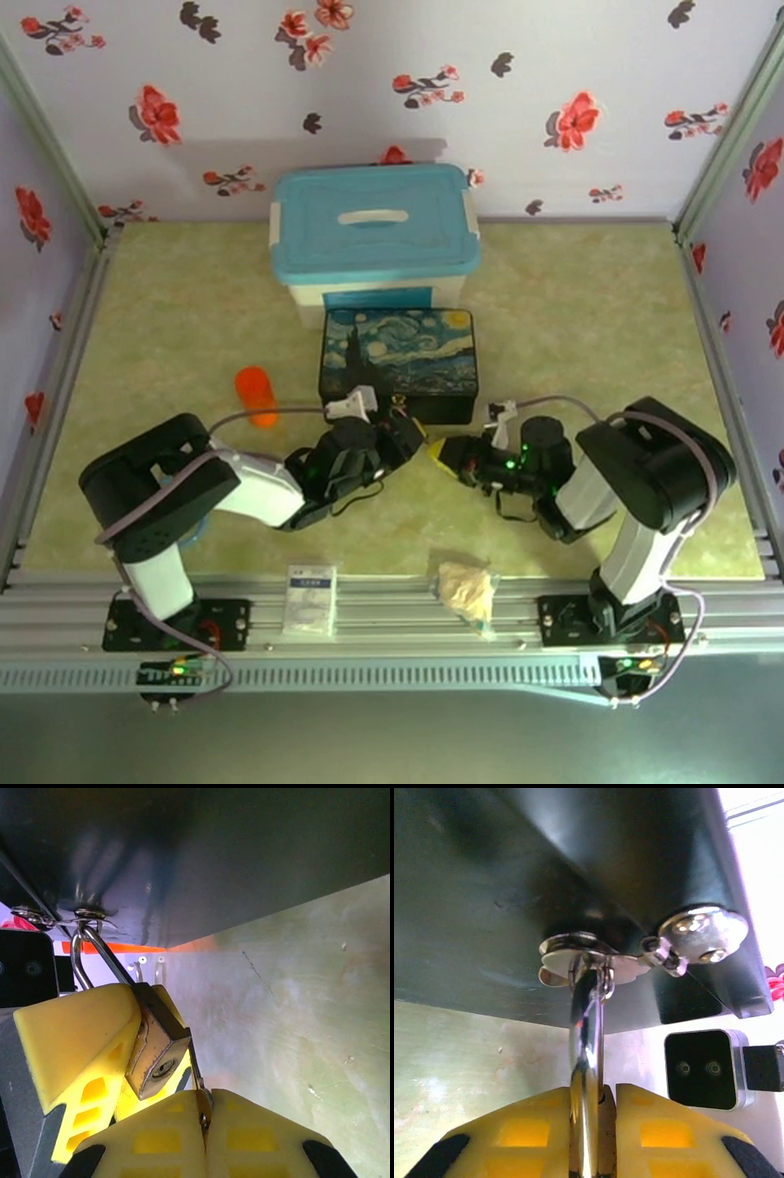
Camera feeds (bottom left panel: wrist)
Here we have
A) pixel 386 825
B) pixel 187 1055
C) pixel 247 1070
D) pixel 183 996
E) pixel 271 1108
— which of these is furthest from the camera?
pixel 183 996

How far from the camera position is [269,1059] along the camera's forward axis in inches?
5.84

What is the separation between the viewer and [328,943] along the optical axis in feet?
0.35

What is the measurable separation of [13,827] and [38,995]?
116mm

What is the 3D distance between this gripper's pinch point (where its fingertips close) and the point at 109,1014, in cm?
3.9

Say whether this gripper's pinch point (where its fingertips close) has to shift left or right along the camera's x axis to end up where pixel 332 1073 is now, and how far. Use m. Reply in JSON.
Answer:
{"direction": "right", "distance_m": 0.045}

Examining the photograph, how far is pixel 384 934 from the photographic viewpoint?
0.280 ft

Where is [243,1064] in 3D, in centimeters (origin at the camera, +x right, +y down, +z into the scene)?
(2.7, 4.6, 17.8)

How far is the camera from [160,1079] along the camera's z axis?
0.10m

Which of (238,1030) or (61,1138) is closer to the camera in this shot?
(61,1138)

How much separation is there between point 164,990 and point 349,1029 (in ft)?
0.20

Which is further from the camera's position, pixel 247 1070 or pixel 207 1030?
pixel 207 1030

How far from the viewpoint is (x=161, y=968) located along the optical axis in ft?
1.29

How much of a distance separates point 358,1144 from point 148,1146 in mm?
69

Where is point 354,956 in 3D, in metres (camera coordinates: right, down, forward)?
(0.049, -0.008, 0.096)

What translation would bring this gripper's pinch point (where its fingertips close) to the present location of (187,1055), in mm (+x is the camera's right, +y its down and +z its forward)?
(-5, -9, 28)

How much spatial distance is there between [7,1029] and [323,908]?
0.372ft

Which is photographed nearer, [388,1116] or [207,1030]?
[388,1116]

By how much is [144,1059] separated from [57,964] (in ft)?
0.36

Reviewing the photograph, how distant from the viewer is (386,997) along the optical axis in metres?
0.09

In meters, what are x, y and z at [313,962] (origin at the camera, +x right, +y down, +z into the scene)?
(0.043, -0.007, 0.115)

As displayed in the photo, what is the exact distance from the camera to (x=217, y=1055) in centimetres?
21.5

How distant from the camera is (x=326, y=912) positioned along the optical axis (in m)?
0.11

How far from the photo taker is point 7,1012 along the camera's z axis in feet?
0.52

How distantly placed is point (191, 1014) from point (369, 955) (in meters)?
0.19

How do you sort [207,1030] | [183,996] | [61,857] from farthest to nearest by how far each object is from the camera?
[183,996], [207,1030], [61,857]

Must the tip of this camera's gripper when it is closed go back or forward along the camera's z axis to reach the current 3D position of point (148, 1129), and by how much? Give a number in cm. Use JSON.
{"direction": "back", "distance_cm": 2.1}
